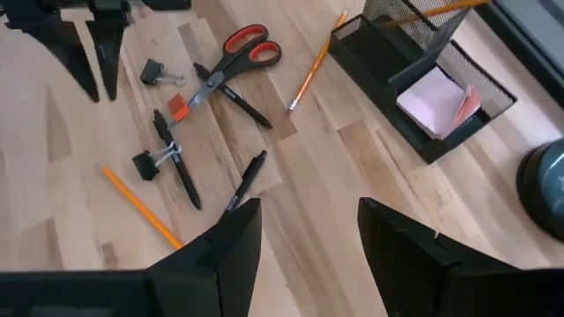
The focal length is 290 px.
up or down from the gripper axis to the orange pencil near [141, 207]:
down
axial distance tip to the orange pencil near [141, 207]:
19.2 cm
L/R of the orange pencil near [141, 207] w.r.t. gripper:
left
